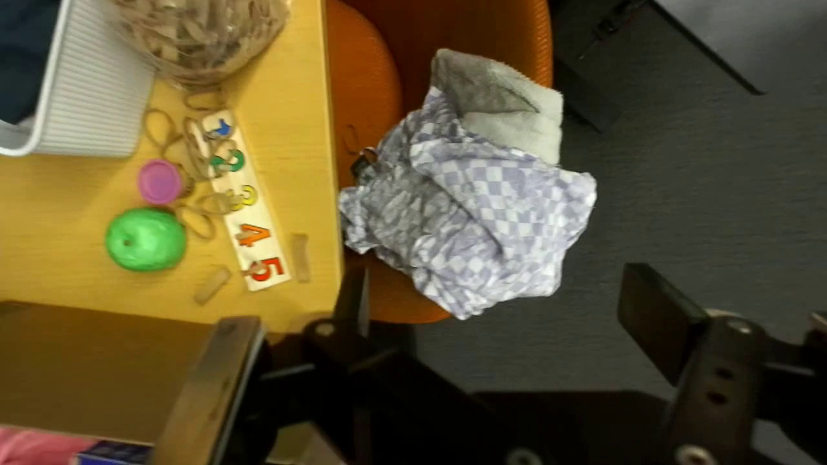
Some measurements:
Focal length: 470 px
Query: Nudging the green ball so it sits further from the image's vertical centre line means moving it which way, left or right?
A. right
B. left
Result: B
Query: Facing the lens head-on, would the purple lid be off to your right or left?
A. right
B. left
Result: A
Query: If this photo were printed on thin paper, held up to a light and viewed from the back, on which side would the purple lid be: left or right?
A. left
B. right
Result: B
